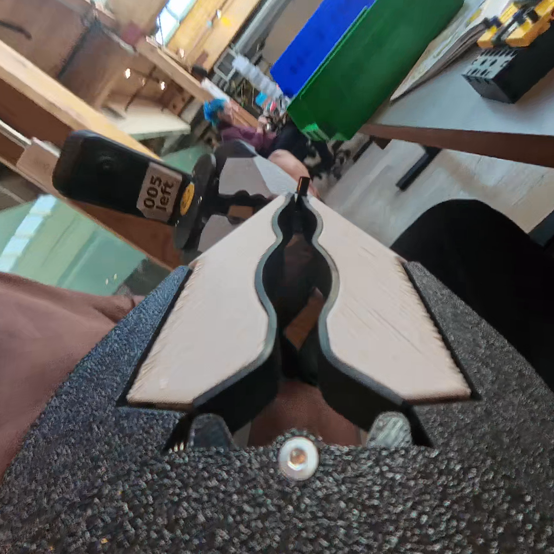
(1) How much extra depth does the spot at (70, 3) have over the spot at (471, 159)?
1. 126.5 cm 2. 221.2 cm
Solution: 2. 221.2 cm
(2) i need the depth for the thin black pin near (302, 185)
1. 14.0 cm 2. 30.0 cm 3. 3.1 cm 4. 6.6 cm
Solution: 1. 14.0 cm
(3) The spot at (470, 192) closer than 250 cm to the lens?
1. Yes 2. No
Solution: 1. Yes
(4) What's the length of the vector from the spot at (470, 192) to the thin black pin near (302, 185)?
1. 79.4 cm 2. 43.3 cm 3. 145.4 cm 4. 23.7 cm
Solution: 3. 145.4 cm
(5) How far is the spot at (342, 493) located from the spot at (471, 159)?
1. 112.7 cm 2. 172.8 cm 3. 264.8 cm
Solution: 2. 172.8 cm
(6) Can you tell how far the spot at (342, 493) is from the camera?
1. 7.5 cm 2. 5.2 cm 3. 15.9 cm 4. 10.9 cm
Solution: 2. 5.2 cm
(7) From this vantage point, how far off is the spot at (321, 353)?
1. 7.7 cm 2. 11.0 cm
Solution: 1. 7.7 cm
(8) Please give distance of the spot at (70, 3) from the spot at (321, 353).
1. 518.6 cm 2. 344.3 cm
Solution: 1. 518.6 cm
